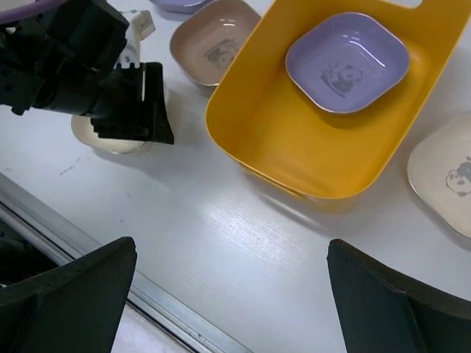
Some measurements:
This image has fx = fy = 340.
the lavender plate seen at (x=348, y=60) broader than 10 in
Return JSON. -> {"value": false}
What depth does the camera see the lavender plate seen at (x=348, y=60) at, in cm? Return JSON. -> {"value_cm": 47.6}
